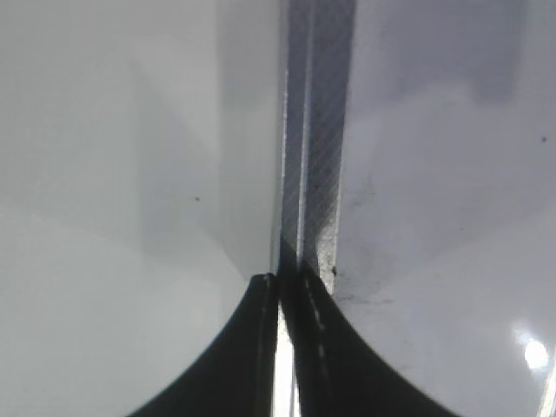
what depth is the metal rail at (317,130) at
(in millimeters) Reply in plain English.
Seen from the camera, the metal rail at (317,130) lies at a depth of 109 millimeters.
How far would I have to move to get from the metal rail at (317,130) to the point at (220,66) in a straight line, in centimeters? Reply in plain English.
The metal rail at (317,130) and the point at (220,66) sit about 2.9 centimeters from each other.
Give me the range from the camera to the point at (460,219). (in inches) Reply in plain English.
From the lens, the point at (460,219) is about 4.7 inches away.
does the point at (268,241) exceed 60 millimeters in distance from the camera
Yes
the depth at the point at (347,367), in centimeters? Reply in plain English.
The depth of the point at (347,367) is 7.4 centimeters.
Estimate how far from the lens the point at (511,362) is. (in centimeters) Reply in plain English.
The point at (511,362) sits 13.6 centimeters from the camera.
